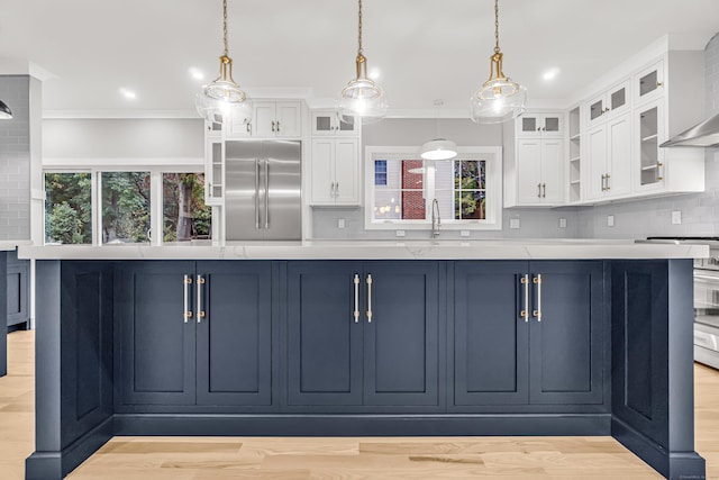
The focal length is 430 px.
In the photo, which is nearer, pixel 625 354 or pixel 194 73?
pixel 625 354

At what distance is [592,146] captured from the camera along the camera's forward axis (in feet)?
15.3

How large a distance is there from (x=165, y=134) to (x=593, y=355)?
221 inches

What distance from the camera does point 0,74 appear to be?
14.3 feet

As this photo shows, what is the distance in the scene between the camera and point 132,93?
5.02m

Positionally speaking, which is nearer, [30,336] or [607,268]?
[607,268]

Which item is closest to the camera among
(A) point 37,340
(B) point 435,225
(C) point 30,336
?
(A) point 37,340

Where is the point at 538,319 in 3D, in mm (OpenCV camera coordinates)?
(827, 368, 1990)

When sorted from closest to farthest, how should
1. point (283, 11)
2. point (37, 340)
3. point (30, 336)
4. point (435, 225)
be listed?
point (37, 340), point (283, 11), point (30, 336), point (435, 225)

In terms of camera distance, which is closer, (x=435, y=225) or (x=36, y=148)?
(x=36, y=148)

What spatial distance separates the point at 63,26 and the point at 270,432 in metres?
3.53

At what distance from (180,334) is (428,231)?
404 cm

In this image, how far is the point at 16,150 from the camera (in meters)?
4.37

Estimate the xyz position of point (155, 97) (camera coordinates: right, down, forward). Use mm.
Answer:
(-2424, -1696, 5125)

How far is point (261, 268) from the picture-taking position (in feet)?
6.56

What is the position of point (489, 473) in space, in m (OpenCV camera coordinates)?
(0.53, 0.96, 1.77)

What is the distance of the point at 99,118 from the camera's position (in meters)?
5.75

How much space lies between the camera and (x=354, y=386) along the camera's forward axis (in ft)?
6.61

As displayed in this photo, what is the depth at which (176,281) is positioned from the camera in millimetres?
2008

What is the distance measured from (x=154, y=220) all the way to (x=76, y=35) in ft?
9.37

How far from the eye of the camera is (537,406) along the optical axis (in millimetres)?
2031

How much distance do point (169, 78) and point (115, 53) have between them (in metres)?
0.63

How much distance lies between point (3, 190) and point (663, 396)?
5625 millimetres
